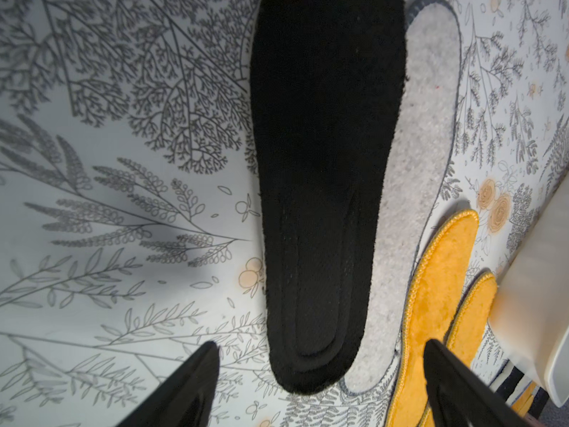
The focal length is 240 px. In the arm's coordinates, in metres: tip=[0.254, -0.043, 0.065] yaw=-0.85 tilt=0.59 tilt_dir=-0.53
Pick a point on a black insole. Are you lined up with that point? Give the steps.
Black insole: pixel (327, 65)
Going straight down, the gripper lands at: (275, 293)
Gap right in the picture ≈ 0.029 m
Gap up in the picture ≈ 0.105 m
Picture right, in the arm's axes = (cos(yaw), sin(yaw)) = (cos(-0.85), sin(-0.85)) = (0.660, -0.751)
Picture up, in the arm's axes = (-sin(yaw), cos(yaw)) = (0.751, 0.660)
Move = gap right * picture right + gap up * picture up = 0.029 * (0.660, -0.751) + 0.105 * (0.751, 0.660) = (0.098, 0.048) m
Target = tip + move = (0.254, -0.043) + (0.098, 0.048) = (0.352, 0.005) m
Distance to move = sqrt(0.098^2 + 0.048^2) = 0.109 m
Lined up (within 0.02 m)? 0.109 >= 0.02, so no
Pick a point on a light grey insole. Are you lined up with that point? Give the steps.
Light grey insole: pixel (423, 136)
Going straight down, the gripper lands at: (275, 293)
Gap right in the picture ≈ 0.112 m
Gap up in the picture ≈ 0.075 m
Picture right, in the arm's axes = (cos(yaw), sin(yaw)) = (cos(-0.85), sin(-0.85)) = (0.660, -0.751)
Picture up, in the arm's axes = (-sin(yaw), cos(yaw)) = (0.751, 0.660)
Move = gap right * picture right + gap up * picture up = 0.112 * (0.660, -0.751) + 0.075 * (0.751, 0.660) = (0.130, -0.035) m
Target = tip + move = (0.254, -0.043) + (0.130, -0.035) = (0.384, -0.078) m
Distance to move = sqrt(0.130^2 + (-0.035)^2) = 0.135 m
Lined up (within 0.02 m)? 0.135 >= 0.02, so no
